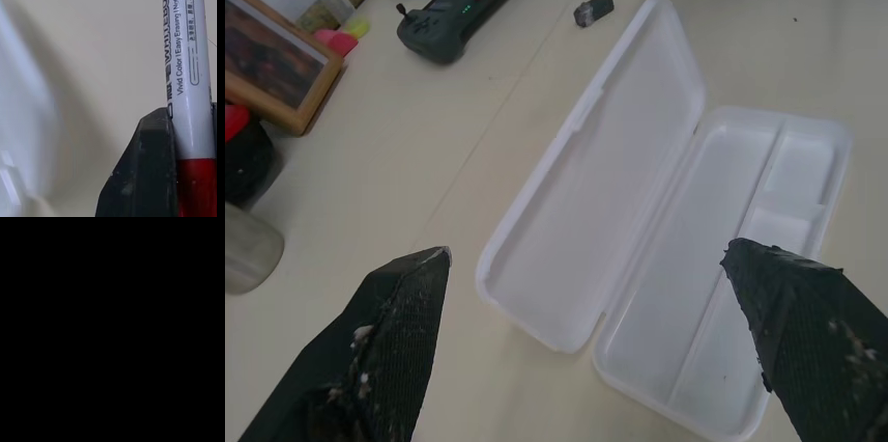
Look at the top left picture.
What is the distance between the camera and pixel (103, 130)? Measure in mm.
roughly 245 mm
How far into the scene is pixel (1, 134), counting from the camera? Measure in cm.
roughly 24.4 cm
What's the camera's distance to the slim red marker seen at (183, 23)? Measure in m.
roughly 0.095 m
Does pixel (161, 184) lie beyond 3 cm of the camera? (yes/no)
yes
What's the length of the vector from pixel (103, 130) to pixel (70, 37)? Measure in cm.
roughly 9.8 cm
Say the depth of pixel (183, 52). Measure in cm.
roughly 9.3 cm
